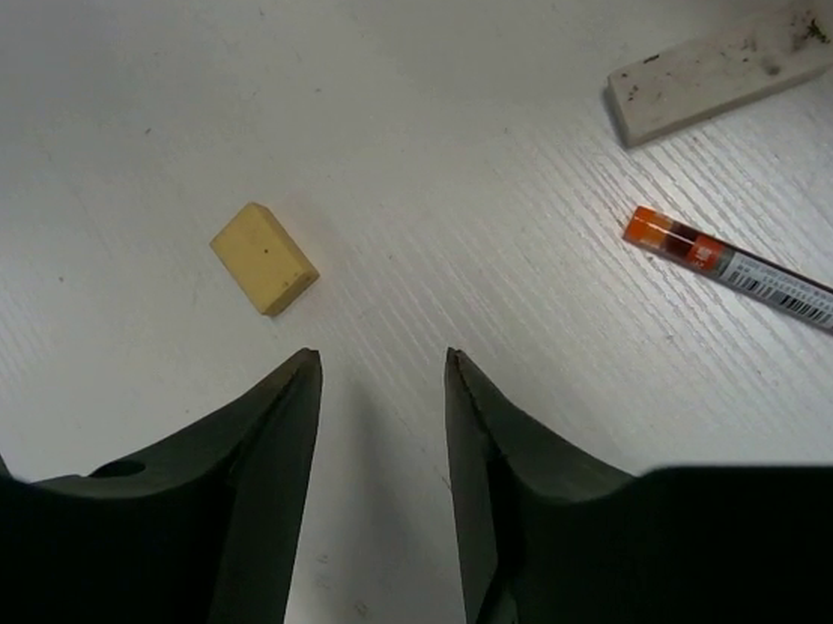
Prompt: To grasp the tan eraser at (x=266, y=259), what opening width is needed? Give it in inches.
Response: 0.9 inches.

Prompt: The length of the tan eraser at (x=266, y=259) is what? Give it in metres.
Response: 0.034 metres.

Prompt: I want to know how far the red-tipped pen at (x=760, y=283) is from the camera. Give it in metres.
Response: 0.157 metres.

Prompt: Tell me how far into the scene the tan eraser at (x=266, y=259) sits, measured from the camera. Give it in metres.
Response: 0.194 metres.

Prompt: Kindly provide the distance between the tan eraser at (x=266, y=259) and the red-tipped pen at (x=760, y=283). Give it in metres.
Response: 0.146 metres.

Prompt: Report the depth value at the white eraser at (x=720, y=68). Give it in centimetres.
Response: 15.7 centimetres.

